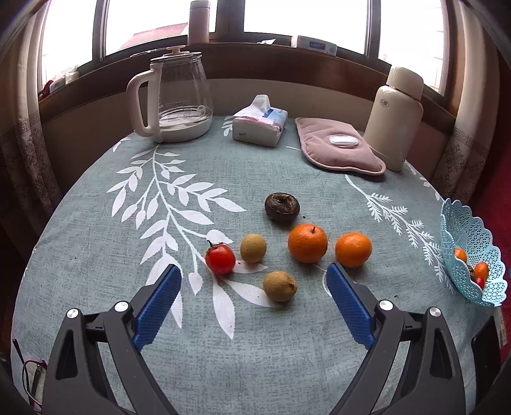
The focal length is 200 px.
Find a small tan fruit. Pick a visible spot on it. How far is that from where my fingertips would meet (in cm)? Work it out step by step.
Where the fingertips would meet: pixel (253, 261), depth ≈ 13.1 cm
Small tan fruit: pixel (253, 247), depth ≈ 18.0 cm
Forward = object depth − fingertip depth = 18.0 − 13.1 = 4.9 cm
Right of the fingertips ≈ 0.0 cm
Down from the fingertips ≈ 0.0 cm
Straight-line distance = √(forward² + right² + down²) = √(4.9² + 0.0² + 0.0²) = 4.9 cm
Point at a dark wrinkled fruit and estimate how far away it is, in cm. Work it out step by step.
Position in the image: (282, 207)
Opposite edges: (265, 200), (298, 214)
Apparent size = √((298 − 265)² + (214 − 200)²) = 36 px
True size ≈ 4.1 cm
Depth = focal length × true size / apparent size = 200 × 4.1 / 36 = 22.8 cm
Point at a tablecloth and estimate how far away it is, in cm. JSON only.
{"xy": [96, 255], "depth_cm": 16.5}
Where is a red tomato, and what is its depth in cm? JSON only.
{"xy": [220, 259], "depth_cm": 16.7}
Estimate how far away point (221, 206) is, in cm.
23.9
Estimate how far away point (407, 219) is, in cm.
24.7
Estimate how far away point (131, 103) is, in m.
0.262
